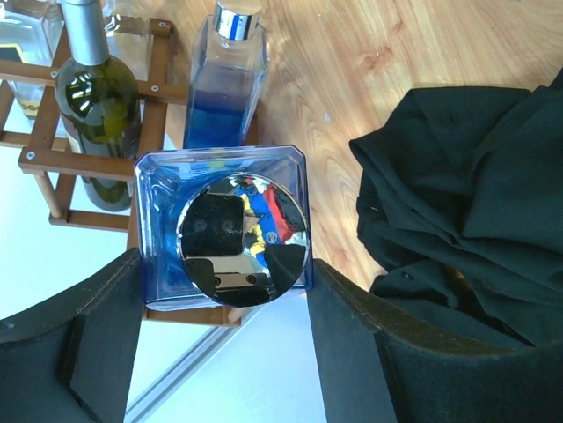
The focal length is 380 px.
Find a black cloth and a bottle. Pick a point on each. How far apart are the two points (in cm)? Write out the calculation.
Black cloth: at (477, 203), depth ≈ 23.1 cm
Bottle: at (228, 62), depth ≈ 30.5 cm
Difference across the image ≈ 19.2 cm
Depth difference = 30.5 - 23.1 = 7.4 cm
Straight-line distance = √(difference across the image² + depth difference²) = √(19.2² + 7.4²) = 20.6 cm
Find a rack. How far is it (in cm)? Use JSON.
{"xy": [47, 156], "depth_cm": 35.7}
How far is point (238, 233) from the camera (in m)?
0.114
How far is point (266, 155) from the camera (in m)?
0.137
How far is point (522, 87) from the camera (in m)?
0.238
